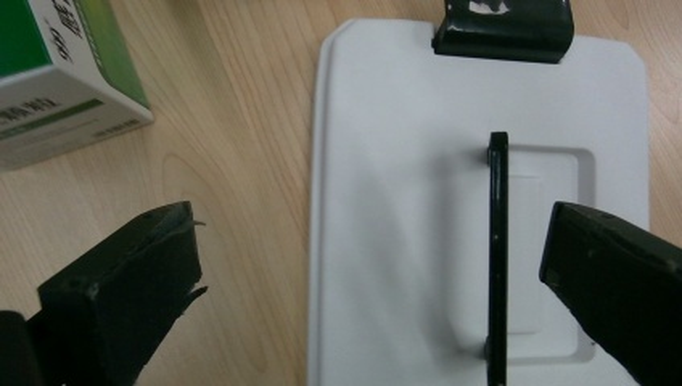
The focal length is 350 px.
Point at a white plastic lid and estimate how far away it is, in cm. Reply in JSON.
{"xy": [386, 242], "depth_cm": 16.7}
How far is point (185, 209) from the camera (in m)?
0.08
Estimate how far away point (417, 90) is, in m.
0.17
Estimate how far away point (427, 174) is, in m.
0.17
